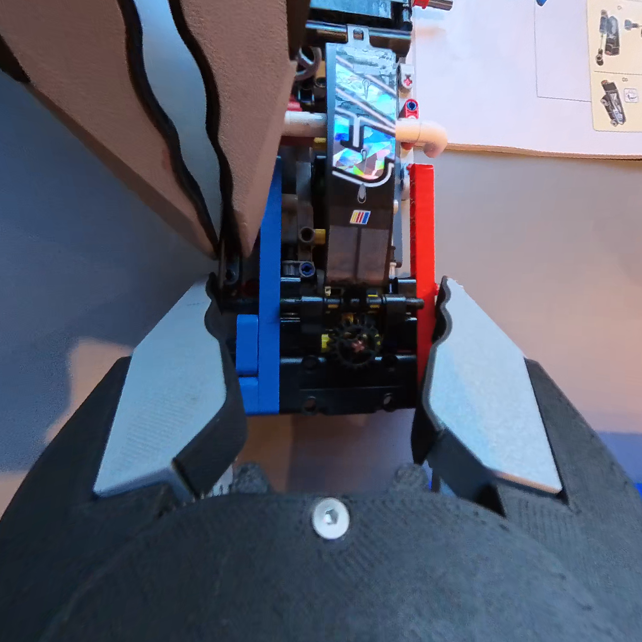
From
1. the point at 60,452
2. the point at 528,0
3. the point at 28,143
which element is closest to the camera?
the point at 60,452

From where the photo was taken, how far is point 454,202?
18.0cm

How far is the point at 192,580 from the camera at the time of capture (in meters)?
0.046

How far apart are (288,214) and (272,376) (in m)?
0.068

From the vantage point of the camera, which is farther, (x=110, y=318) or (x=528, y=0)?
(x=528, y=0)

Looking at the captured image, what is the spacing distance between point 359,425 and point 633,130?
255 millimetres

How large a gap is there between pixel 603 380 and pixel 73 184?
1.048ft

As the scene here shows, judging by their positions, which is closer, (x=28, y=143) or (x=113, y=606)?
(x=113, y=606)

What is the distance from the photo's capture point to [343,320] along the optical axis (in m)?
0.122

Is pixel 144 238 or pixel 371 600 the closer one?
pixel 371 600

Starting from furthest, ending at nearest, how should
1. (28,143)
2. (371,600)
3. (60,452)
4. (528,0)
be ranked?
(528,0) > (28,143) > (60,452) > (371,600)

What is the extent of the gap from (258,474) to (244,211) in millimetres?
77

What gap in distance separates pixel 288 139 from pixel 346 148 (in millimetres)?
30

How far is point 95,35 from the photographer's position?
2.54 inches

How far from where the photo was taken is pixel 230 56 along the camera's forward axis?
0.074 m

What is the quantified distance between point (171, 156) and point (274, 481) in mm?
155

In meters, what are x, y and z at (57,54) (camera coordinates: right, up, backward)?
(-0.056, 0.057, -0.065)

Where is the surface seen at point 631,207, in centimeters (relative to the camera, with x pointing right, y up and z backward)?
(20.2, 7.4, -19.3)

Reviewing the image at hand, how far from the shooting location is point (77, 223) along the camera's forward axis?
0.513 feet

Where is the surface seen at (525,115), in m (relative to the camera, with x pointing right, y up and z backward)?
(0.126, 0.127, -0.182)

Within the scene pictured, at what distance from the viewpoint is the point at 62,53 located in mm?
65

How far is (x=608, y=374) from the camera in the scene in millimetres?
192

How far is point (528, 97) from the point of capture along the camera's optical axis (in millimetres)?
182
